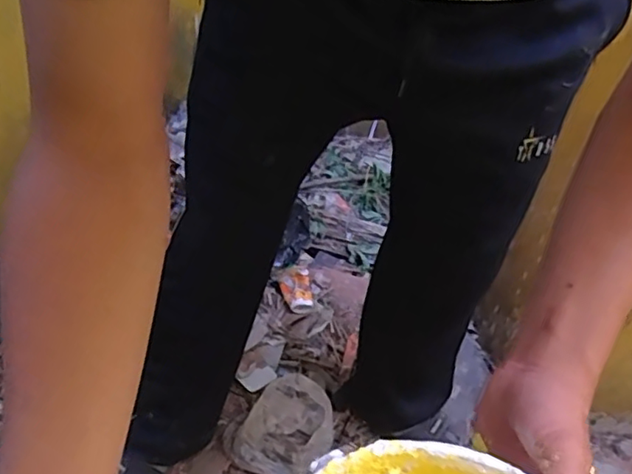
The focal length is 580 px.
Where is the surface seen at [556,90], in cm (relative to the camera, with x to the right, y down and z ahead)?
(21.6, -13.2, 53.1)

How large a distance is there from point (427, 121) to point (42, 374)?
1.391ft

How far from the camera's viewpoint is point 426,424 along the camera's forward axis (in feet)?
3.184

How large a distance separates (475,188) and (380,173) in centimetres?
77.3

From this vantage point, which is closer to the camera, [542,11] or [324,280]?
[542,11]

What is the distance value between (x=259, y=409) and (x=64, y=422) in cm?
66.9

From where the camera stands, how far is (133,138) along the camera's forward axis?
29.4 centimetres

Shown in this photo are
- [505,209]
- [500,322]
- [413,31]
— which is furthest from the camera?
[500,322]

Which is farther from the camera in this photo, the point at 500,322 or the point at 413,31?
the point at 500,322

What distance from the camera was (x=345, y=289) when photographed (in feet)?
3.915

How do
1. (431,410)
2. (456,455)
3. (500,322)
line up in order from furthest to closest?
(500,322)
(431,410)
(456,455)

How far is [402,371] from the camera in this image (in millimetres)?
813

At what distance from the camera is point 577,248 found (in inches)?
14.90

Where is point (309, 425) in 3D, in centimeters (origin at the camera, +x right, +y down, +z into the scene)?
(-1.1, 30.7, 94.0)

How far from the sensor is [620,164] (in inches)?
14.78

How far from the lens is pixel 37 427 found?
0.831ft

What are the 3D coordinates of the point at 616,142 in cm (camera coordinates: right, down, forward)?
(19.2, -6.0, 38.0)

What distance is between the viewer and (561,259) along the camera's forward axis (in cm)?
38.4

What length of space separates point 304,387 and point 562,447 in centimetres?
66.2

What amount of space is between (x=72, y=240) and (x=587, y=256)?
11.98 inches

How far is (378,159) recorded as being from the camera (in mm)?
1420

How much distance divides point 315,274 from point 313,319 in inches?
4.81
